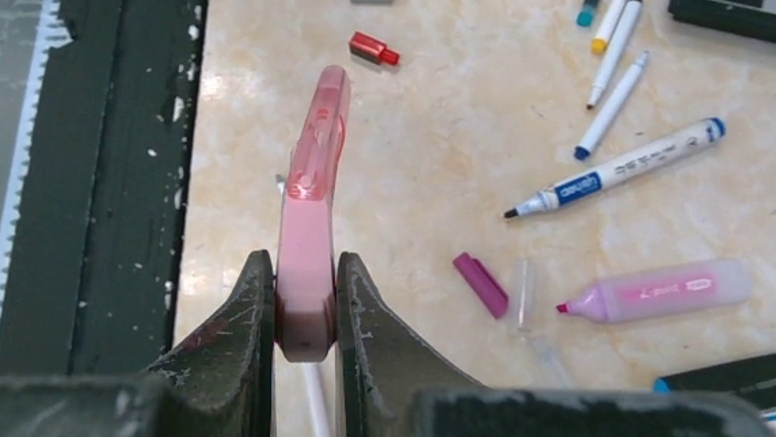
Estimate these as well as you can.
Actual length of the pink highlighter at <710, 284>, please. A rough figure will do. 0.11 metres
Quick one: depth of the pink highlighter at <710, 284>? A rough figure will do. 0.32 metres
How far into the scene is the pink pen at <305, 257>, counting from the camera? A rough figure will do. 0.13 metres
